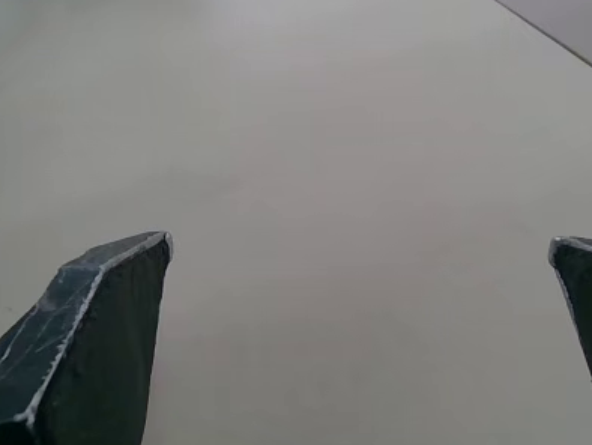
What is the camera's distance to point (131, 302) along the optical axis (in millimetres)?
87

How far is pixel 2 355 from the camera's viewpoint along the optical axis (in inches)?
2.58

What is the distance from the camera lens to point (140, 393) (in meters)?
0.09

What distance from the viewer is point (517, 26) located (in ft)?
1.11

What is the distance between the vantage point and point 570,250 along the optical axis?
9.4cm

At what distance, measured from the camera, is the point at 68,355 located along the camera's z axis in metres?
0.07

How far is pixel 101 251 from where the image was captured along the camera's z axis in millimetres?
88

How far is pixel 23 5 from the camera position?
39.1 centimetres

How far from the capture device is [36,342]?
66 millimetres
